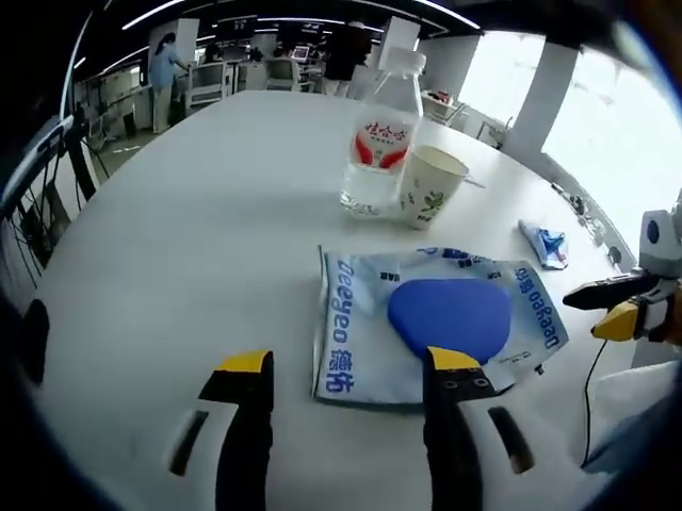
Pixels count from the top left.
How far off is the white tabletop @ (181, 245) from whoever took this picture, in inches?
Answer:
6.5 inches
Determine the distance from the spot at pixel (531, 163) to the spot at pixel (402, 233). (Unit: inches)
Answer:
69.6 inches
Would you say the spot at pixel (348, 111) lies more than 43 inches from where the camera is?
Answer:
nope
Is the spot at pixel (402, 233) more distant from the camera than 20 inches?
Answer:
nope
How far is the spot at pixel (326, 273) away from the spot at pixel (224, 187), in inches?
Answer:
7.0 inches
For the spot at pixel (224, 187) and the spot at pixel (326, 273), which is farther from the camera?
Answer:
the spot at pixel (224, 187)
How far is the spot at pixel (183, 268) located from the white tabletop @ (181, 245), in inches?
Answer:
1.2 inches
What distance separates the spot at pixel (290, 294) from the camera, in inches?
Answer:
6.4 inches
